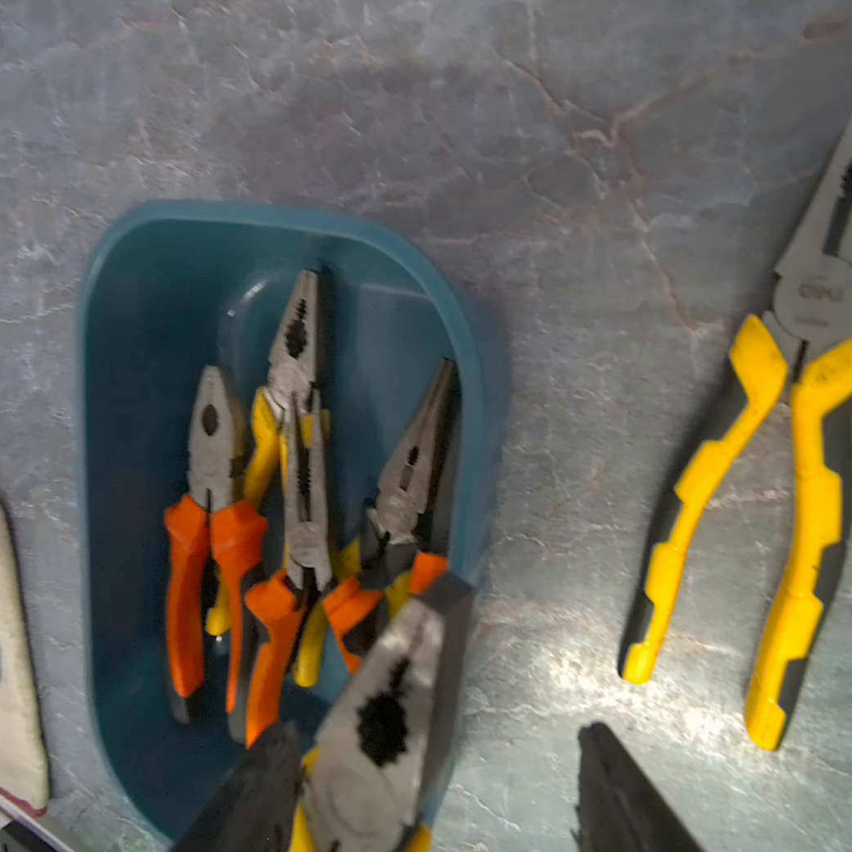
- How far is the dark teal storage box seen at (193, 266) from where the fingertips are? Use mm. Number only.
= 195
